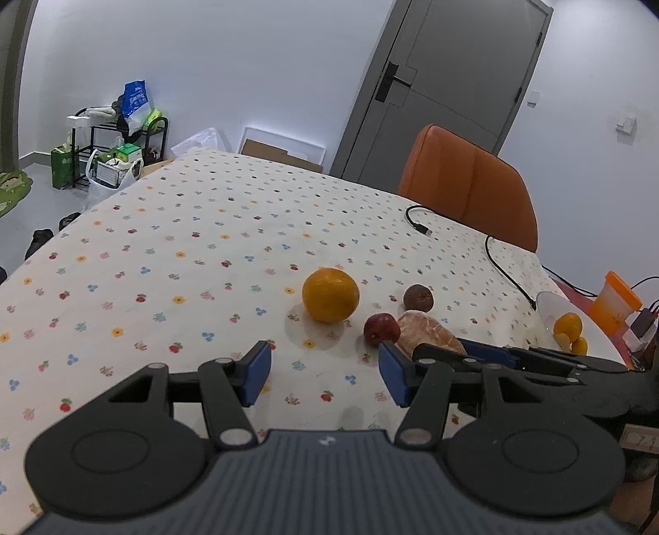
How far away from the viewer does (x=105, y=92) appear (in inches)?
49.95

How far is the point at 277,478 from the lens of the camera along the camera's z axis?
47 mm

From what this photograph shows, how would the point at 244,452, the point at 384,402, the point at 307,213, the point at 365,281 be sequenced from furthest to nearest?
the point at 307,213 > the point at 365,281 > the point at 384,402 > the point at 244,452

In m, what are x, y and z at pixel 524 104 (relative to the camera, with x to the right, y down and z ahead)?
(1.140, -0.987, 1.298)

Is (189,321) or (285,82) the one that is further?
(285,82)

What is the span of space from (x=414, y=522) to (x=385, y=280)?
0.256 metres

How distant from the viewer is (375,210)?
1.397 feet

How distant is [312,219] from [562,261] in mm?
1155

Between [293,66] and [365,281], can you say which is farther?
[293,66]

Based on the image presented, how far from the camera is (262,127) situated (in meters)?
1.507

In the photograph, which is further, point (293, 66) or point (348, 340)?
point (293, 66)

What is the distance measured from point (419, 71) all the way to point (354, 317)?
1.615m

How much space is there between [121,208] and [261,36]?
5.014ft

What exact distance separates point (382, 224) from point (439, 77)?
1.458m

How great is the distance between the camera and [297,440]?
5.8cm

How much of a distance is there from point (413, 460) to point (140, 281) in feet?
0.646

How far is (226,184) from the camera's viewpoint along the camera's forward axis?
1.120ft

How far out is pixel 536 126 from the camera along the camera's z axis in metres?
1.196

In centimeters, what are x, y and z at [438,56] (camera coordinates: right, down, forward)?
(59.3, -116.3, 124.6)

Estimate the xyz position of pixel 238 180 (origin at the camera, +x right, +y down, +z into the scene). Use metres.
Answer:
(-0.111, -0.118, 0.362)

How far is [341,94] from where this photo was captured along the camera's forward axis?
141.0cm

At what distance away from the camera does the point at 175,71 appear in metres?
1.270

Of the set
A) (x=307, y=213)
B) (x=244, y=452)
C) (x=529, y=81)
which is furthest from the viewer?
(x=529, y=81)
